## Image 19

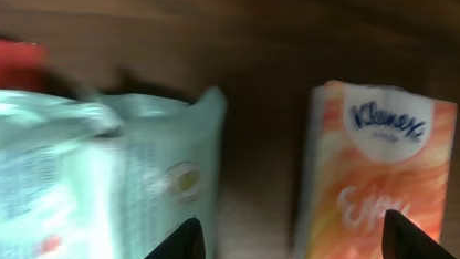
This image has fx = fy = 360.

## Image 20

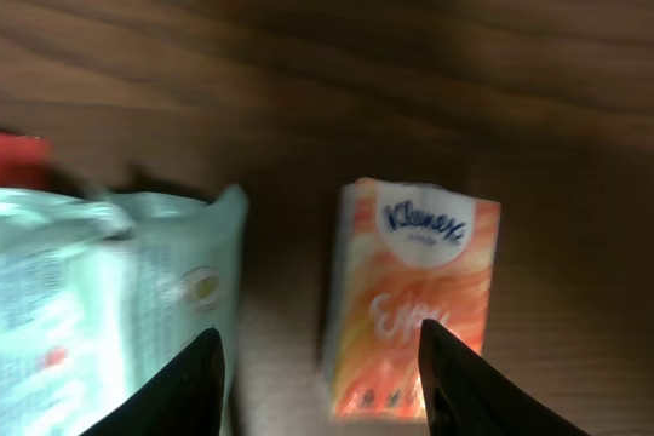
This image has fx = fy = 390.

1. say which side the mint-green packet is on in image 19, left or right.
left
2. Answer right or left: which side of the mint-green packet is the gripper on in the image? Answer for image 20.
right
